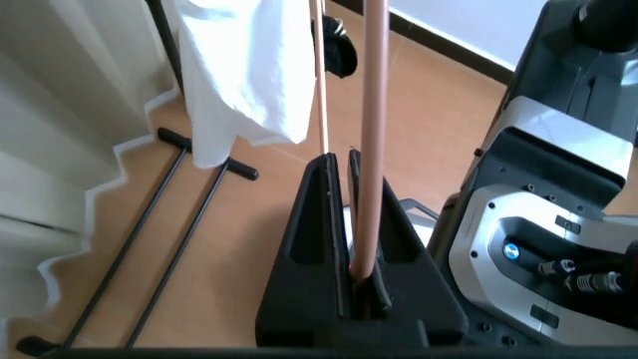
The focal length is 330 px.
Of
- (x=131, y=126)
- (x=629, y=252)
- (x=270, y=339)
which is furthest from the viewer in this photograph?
(x=131, y=126)

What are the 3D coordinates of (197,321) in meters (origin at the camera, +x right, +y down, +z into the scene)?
(-0.397, 0.476, 1.070)

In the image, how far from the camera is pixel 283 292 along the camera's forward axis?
0.077 m

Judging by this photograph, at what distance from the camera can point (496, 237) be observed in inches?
13.45

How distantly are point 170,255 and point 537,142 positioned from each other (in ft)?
3.649

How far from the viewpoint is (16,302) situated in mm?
877

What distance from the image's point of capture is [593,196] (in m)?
0.374

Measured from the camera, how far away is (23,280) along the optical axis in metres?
0.887

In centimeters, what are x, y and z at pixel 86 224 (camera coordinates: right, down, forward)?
(-76.6, 15.3, 106.2)

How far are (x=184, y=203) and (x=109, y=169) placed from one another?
0.269m

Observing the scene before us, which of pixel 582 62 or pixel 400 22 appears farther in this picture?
pixel 400 22

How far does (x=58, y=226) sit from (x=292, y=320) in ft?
3.656

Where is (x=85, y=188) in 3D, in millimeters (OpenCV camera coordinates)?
(-770, 34, 1063)

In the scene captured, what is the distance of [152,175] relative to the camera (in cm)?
119.4

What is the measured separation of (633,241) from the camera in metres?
0.291

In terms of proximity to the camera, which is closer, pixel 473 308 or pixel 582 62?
pixel 473 308

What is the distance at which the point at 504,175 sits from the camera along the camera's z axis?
15.22 inches

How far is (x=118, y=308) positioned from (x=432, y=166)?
1290 mm

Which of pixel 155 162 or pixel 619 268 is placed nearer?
pixel 619 268

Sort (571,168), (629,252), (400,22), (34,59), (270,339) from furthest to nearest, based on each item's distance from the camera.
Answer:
(400,22) → (34,59) → (571,168) → (629,252) → (270,339)

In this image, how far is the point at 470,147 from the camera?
4.746 ft

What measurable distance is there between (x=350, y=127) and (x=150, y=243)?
0.890 m
